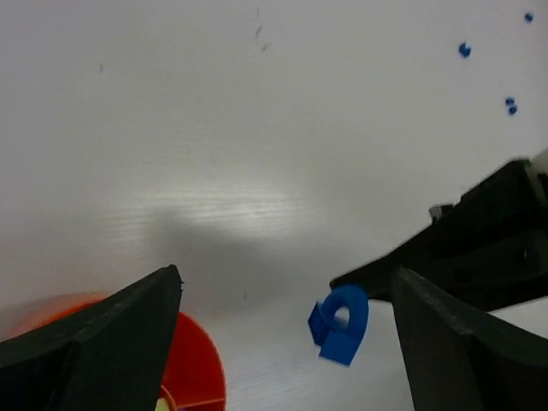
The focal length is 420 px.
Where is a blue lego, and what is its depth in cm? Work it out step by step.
Position in the image: (338, 339)
Edge pixels: (326, 358), (350, 286)
Span in pixels = √((350 − 326)² + (358 − 286)²) = 76 px
Actual span ≈ 4.5 cm
Depth = focal length × actual span / span in pixels = 420 × 4.5 / 76 = 24.9 cm
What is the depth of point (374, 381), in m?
0.51
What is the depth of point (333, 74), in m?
0.50
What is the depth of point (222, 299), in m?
0.40
